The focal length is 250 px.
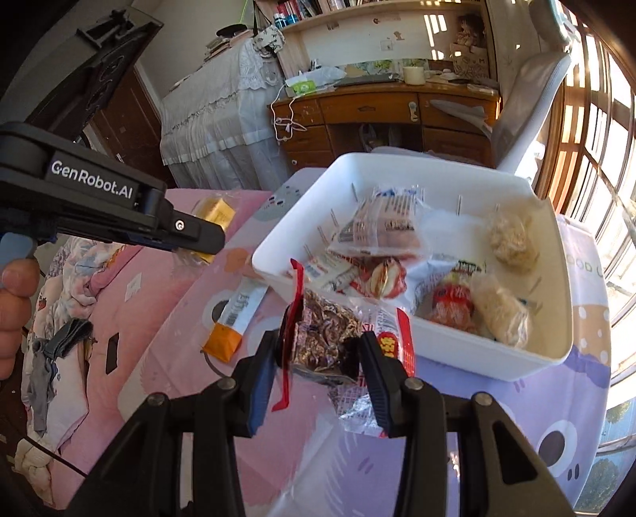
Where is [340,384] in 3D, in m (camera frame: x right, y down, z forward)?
(0.010, 0.054, 0.111)

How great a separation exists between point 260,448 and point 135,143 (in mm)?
3698

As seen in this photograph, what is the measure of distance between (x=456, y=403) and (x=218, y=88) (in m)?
1.83

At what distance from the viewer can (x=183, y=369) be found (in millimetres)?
291

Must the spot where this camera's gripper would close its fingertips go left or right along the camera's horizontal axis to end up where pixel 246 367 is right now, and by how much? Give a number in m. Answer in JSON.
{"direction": "left", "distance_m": 0.029}

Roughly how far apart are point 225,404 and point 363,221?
0.22m

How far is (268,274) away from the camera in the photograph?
0.23 meters

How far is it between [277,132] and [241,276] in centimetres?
117.5

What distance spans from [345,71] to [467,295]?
5.298ft

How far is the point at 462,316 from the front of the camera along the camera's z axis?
20.5cm

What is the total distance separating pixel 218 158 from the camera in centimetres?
150.3

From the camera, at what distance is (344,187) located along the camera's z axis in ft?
1.22

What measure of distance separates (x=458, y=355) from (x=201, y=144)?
192.6 centimetres

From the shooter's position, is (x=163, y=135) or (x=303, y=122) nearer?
(x=303, y=122)

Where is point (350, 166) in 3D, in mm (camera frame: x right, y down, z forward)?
(50, -170, 357)

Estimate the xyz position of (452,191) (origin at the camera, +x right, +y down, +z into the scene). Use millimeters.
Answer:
(194, -118, 300)

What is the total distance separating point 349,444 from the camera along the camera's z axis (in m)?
0.19

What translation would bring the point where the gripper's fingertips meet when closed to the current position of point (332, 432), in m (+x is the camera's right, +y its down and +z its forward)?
(0.012, 0.117, 0.071)

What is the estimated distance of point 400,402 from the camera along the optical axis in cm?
7.0

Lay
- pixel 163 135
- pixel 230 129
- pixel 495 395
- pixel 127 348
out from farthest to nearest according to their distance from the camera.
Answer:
pixel 163 135 > pixel 230 129 > pixel 127 348 > pixel 495 395

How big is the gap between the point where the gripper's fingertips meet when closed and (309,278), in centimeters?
15.2

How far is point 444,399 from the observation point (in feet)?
0.23

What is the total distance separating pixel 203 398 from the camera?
6.7 cm

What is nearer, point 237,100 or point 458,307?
point 458,307

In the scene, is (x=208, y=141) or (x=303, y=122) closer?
(x=303, y=122)

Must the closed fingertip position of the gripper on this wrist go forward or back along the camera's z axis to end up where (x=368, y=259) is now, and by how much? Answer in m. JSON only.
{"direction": "forward", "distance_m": 0.122}

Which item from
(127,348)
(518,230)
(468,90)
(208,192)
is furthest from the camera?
(208,192)
